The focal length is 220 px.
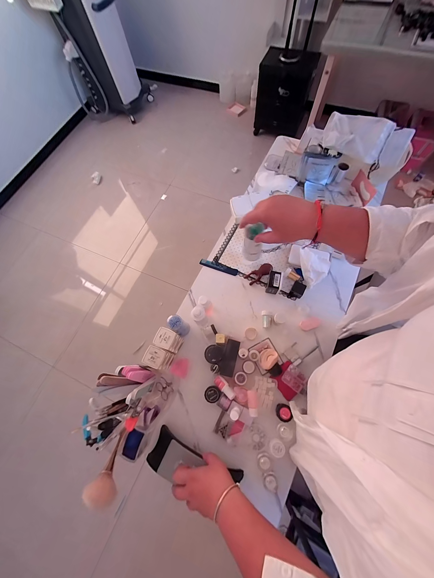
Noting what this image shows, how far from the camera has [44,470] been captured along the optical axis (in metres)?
1.484

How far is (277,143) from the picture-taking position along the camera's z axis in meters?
0.879

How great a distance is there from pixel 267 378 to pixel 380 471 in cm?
38.3

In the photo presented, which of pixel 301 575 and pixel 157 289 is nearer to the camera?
pixel 301 575

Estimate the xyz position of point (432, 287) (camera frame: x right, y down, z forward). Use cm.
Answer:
(27.6, -0.1, 27.9)

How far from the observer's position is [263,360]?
1.860 ft

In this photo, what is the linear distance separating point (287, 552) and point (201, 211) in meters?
1.811

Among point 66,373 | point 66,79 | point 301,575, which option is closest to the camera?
point 301,575

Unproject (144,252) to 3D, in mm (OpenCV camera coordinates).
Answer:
(-688, -346, 2057)

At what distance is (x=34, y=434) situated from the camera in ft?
5.279

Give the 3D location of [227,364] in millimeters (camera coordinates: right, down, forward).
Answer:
(27, 202, 583)

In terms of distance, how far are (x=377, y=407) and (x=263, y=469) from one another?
1.285 feet

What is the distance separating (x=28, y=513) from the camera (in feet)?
4.360

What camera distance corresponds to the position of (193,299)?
669 millimetres

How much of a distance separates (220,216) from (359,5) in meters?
1.413

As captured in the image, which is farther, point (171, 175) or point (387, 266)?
point (171, 175)

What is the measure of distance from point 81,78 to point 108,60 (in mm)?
312

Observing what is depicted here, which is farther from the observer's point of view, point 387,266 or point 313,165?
point 313,165

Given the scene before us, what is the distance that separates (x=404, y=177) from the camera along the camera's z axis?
1.653m

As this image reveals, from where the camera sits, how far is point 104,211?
247.2 cm

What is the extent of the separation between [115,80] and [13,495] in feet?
10.418

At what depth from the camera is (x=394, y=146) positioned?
70.1 centimetres

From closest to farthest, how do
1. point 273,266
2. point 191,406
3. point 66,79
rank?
point 191,406
point 273,266
point 66,79
